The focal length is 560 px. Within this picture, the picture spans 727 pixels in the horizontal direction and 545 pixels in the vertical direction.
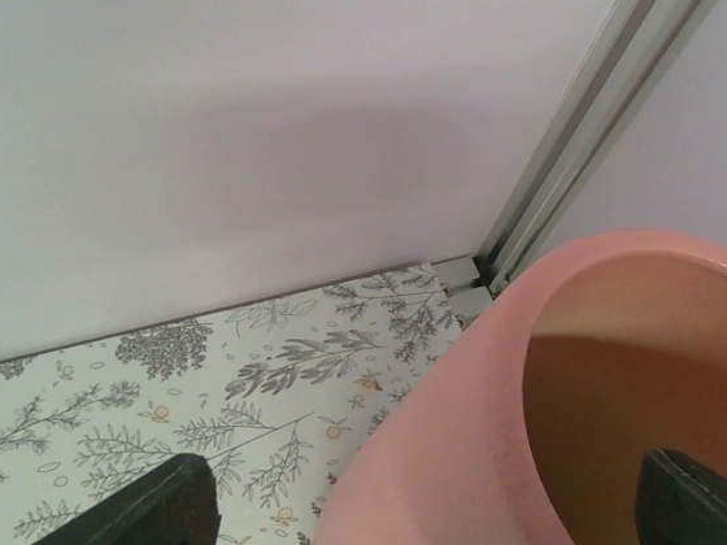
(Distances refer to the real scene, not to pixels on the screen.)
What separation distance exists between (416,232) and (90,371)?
23.1 centimetres

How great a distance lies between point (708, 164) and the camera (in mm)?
262

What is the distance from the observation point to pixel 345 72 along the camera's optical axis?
251 mm

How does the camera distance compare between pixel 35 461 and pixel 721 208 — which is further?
pixel 35 461

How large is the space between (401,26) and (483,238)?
0.239 m

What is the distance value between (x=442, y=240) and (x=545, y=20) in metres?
0.194

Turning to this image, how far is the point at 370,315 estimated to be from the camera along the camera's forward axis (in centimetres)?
40.8

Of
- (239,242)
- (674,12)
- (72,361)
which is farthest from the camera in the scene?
(72,361)

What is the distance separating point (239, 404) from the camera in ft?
1.194

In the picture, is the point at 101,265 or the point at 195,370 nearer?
the point at 101,265

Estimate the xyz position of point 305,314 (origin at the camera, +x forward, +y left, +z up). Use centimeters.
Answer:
(40.2, 4.0, -3.0)

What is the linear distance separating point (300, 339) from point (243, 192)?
0.128m

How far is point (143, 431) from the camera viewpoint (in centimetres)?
34.9

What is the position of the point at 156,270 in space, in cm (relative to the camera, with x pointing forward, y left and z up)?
(33.7, 11.9, 0.1)

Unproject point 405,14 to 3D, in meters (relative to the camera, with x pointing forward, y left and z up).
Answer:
(0.234, -0.018, 0.108)

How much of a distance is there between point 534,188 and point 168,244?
0.790 feet

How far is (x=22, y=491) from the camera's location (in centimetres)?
32.6

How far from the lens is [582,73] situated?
30.3 centimetres

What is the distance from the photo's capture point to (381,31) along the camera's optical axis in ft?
0.782

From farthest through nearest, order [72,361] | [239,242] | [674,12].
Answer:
[72,361] > [239,242] > [674,12]

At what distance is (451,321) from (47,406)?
26.6 centimetres

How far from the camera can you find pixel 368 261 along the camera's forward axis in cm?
41.7

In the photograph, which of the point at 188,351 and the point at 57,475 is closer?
the point at 57,475
